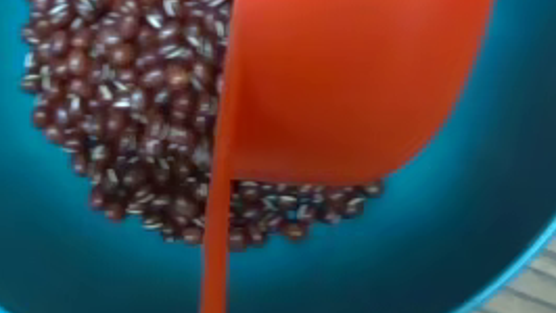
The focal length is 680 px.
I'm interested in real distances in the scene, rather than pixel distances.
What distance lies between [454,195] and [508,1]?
5.1cm

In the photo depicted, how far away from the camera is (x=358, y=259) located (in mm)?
175

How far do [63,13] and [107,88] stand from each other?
0.98 inches

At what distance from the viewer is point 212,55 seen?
176mm

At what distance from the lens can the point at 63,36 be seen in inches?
7.26

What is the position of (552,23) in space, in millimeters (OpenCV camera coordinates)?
(61, -30, 157)

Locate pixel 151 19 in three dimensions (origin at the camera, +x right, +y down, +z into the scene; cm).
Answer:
(-3.4, -3.7, 17.9)

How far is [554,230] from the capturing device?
0.423ft

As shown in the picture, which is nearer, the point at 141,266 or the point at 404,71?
the point at 404,71

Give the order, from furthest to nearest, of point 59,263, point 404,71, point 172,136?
point 172,136 → point 59,263 → point 404,71

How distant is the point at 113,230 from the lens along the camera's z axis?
17.9 centimetres

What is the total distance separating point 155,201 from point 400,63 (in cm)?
10.0

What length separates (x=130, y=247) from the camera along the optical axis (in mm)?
179

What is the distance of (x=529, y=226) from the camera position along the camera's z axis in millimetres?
135

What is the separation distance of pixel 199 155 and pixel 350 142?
0.080m

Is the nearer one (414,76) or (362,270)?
(414,76)

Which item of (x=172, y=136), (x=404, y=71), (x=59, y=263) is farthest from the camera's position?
(x=172, y=136)

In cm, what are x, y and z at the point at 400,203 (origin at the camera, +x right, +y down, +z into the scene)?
(3.2, 1.3, 18.6)

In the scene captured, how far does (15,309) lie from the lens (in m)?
0.136

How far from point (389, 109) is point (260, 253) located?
0.297ft

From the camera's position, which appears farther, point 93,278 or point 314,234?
point 314,234

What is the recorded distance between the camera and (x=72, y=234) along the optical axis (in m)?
0.172

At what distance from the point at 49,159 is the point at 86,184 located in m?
0.012
